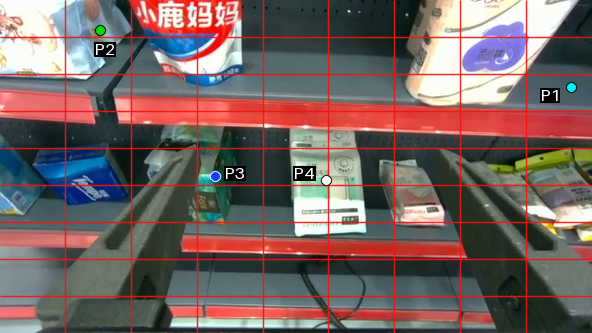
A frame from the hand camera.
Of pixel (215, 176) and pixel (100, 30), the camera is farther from pixel (215, 176).
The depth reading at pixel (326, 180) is 72 cm.
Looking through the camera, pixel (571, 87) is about 48 cm away.
